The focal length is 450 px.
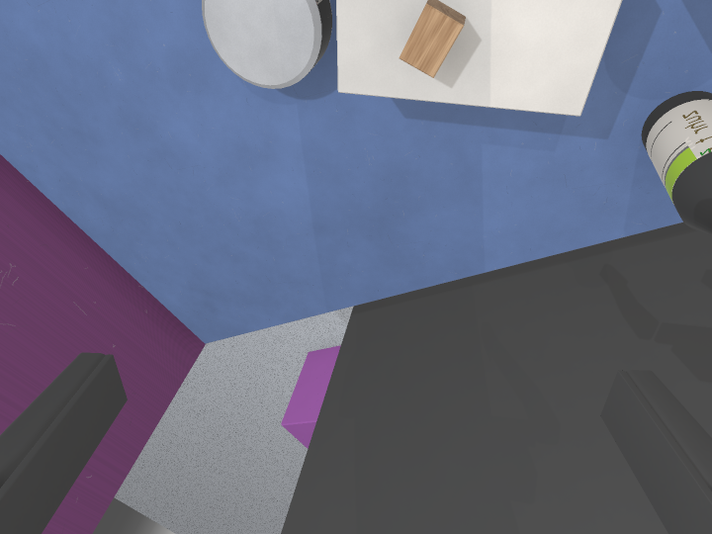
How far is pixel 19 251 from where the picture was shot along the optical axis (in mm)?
492

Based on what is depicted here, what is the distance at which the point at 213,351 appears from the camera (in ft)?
6.770

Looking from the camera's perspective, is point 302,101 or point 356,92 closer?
point 356,92

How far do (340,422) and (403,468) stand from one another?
6.52 inches

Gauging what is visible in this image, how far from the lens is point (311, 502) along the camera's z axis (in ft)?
2.289

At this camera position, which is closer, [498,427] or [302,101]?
[302,101]

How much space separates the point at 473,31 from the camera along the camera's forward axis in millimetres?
240

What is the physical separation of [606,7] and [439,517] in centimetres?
57.7

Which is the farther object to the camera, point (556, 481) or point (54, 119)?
point (556, 481)

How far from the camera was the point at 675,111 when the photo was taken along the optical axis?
0.288 metres

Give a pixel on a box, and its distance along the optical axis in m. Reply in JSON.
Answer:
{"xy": [486, 54], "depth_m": 0.246}

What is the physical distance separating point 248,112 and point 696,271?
65.2 centimetres

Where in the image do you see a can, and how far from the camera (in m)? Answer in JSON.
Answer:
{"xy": [269, 38], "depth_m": 0.301}

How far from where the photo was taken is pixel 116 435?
528 millimetres

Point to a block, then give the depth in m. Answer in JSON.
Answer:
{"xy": [432, 37], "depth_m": 0.229}

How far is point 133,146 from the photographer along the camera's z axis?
43.5 centimetres

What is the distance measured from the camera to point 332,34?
0.324 metres

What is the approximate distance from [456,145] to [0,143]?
1.550 ft

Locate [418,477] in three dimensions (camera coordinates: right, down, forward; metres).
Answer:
(0.089, 0.299, 0.635)

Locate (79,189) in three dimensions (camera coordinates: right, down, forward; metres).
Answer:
(-0.304, -0.085, 0.491)
